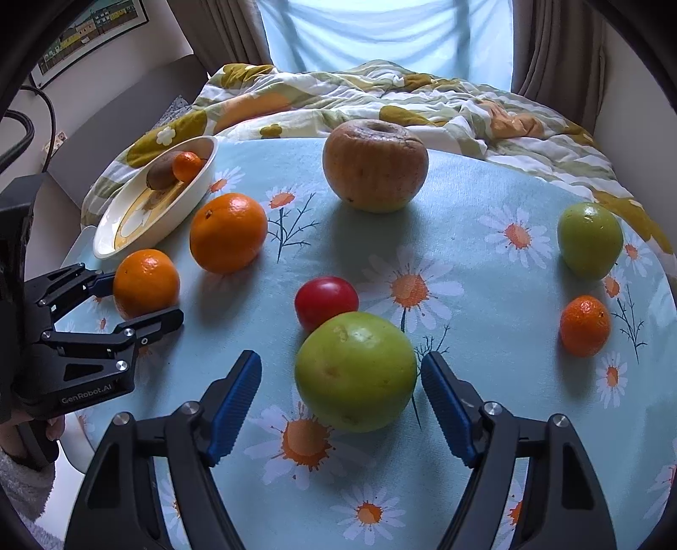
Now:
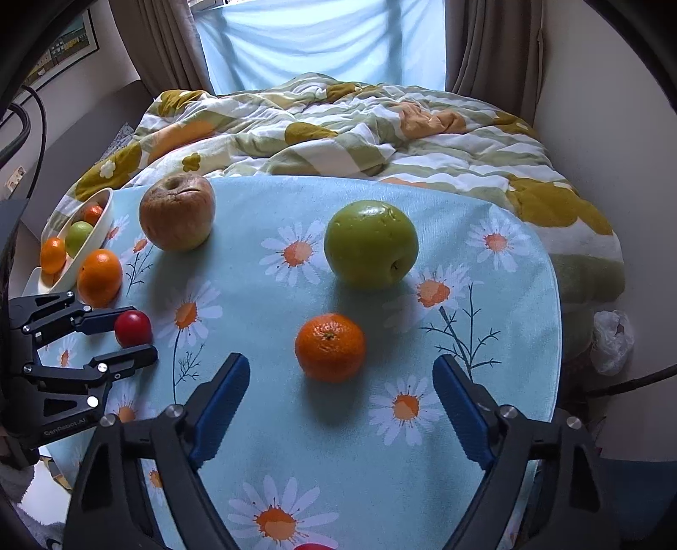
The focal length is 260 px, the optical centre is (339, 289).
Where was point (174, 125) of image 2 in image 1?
[244, 96]
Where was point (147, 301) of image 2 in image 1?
[327, 270]
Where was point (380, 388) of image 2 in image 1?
[600, 362]
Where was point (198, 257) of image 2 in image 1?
[402, 222]
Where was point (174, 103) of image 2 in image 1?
[240, 76]
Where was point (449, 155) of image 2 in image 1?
[535, 159]
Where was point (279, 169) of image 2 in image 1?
hidden
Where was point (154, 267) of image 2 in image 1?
[323, 226]
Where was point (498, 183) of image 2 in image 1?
[587, 194]
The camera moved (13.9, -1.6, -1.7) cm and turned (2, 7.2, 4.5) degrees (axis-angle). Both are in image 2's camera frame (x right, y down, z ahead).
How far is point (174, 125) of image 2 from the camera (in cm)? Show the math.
In image 1: (244, 96)
Lens distortion: too large to triangulate
Depth by eye: about 63.9 cm
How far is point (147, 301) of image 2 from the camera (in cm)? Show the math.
In image 1: (327, 270)
Lens distortion: too large to triangulate
Depth by eye: about 18.2 cm
